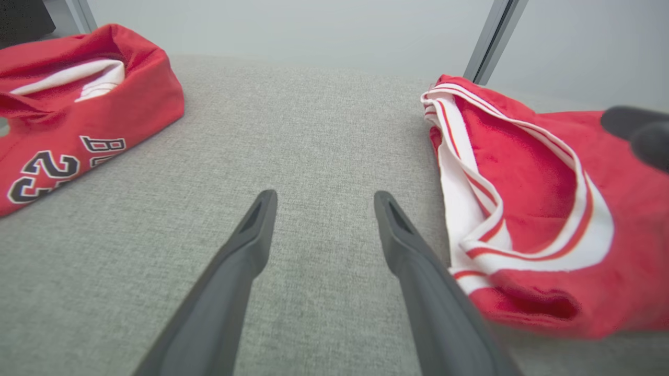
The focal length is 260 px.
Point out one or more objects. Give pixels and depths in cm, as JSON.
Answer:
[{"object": "garment", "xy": [522, 208], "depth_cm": 13.8}]

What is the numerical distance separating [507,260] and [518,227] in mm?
44

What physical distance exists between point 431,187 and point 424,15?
1.757 ft

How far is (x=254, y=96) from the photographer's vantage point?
259 millimetres

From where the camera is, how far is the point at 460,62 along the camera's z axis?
1.977ft

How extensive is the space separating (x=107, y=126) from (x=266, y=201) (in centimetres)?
15.2

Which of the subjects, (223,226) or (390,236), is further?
(223,226)

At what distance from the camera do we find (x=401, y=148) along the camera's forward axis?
8.15 inches

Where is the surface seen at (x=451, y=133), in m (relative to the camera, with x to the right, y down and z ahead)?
(0.078, -0.031, 0.171)

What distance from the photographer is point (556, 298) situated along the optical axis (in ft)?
0.286

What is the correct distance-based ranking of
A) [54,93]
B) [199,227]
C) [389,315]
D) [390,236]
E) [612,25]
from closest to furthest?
[390,236]
[389,315]
[199,227]
[54,93]
[612,25]

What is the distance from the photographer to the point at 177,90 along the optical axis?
0.715 feet

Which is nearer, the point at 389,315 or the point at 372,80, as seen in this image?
the point at 389,315

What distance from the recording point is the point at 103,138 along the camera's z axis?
166 mm

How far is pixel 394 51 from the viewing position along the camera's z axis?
603 mm

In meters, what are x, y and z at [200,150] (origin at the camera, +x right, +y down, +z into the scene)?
(-0.102, -0.022, 0.192)

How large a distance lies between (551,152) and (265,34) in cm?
64.5

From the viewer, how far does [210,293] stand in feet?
0.205
